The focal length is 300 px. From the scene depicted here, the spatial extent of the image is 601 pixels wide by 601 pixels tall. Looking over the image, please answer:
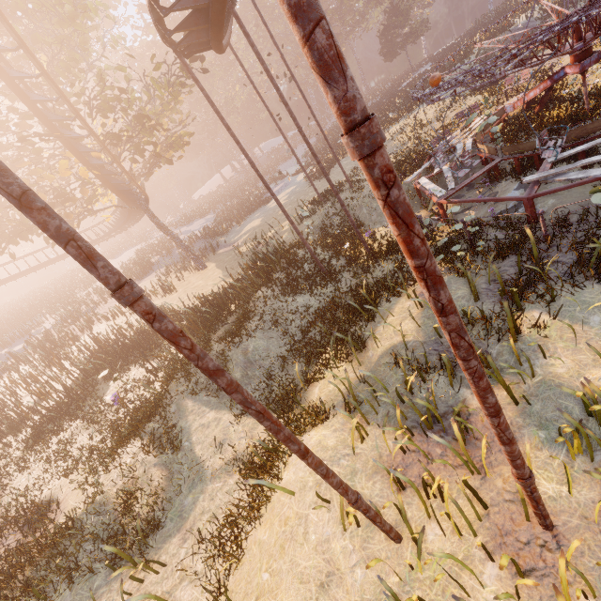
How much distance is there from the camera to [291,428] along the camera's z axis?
7.57m

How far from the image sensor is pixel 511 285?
7.42m

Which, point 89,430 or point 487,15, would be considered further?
point 487,15

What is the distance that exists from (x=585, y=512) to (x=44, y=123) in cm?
2058

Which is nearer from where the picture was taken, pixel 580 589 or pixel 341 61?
pixel 341 61

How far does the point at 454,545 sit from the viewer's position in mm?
4430

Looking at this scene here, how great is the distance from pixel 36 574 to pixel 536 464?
37.9 ft

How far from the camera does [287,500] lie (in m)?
6.32

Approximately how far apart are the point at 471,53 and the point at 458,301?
33.5 meters

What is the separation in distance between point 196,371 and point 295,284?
5.54 m

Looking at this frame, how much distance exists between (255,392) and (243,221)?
25976 mm

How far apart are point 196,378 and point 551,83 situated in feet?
56.9

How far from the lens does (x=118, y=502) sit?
852 centimetres

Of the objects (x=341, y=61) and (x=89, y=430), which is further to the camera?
(x=89, y=430)

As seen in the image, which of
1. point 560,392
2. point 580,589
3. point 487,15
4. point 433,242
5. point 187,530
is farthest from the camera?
point 487,15

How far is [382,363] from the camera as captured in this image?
26.0 feet

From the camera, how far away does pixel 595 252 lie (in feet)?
21.9

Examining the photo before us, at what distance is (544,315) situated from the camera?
21.5 feet

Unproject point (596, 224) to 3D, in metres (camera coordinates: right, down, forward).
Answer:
(7.29, -1.86, 7.40)

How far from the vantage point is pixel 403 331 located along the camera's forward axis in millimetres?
8719

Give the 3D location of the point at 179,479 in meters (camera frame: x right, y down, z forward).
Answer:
(-3.41, 5.06, 8.49)

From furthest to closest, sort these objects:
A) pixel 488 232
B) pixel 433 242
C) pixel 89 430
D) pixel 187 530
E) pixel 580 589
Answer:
pixel 89 430
pixel 433 242
pixel 488 232
pixel 187 530
pixel 580 589

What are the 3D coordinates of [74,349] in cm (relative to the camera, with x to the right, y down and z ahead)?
(-1521, 332, 2023)
